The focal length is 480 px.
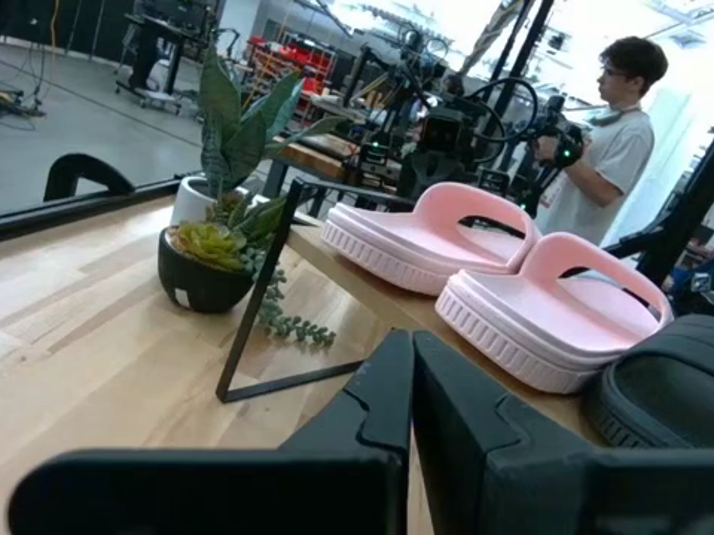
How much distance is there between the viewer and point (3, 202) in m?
2.420

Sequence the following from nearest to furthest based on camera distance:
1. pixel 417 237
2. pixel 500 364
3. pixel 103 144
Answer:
pixel 500 364
pixel 417 237
pixel 103 144

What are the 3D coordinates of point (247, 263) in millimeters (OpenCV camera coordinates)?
(-106, -4, 477)

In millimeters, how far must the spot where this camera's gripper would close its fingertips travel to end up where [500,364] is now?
124

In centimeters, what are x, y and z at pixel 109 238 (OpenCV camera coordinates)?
(-28.1, -3.3, 55.7)

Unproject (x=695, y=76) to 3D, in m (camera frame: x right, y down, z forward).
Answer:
(2.777, -1.569, 3.814)

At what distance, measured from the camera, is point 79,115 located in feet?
13.642

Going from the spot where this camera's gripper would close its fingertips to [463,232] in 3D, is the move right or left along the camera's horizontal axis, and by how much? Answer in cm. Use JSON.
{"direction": "right", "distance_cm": 7.0}

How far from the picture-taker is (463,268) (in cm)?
28.6

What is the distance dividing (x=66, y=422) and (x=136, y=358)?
0.084 metres

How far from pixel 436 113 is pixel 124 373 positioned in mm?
439

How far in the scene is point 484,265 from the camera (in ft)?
1.013

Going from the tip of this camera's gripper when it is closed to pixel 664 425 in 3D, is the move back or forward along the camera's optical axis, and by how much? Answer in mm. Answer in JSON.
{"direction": "forward", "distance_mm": 77}

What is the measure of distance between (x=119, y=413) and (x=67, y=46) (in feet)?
17.202

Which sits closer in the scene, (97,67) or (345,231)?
(345,231)

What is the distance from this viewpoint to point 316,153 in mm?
1969

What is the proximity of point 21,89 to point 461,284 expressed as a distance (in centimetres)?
463.8

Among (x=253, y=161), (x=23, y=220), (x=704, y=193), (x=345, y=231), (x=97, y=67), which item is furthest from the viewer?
(x=97, y=67)

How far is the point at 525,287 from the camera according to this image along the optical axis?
0.312 metres

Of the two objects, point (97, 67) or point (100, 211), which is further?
point (97, 67)

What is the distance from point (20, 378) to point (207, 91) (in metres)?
0.365

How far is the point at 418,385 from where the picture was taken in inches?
3.39

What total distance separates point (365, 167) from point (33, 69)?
4.908 meters

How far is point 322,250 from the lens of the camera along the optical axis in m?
0.320

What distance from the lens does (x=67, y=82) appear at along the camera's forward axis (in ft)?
14.731

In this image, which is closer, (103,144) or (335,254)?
(335,254)

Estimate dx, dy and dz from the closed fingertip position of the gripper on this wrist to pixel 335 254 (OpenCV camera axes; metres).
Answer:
(-0.028, -0.028, 0.209)
